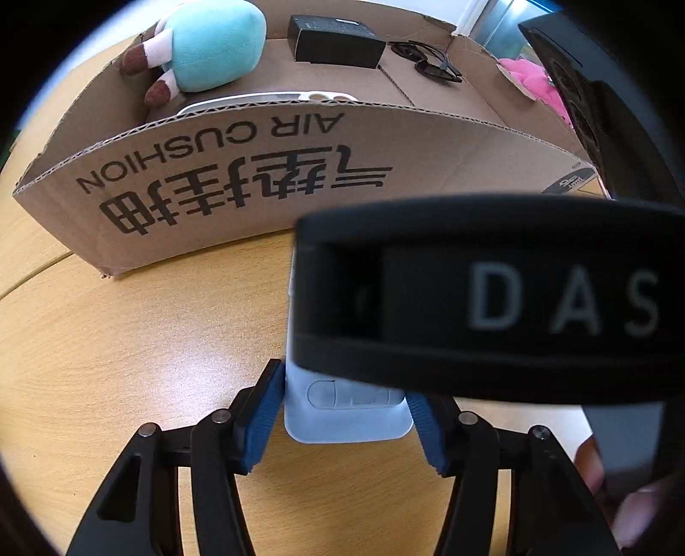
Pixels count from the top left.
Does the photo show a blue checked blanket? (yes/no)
No
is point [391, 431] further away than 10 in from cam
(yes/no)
No
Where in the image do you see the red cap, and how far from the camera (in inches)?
Not in the image
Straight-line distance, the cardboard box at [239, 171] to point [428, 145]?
Roughly 4 in
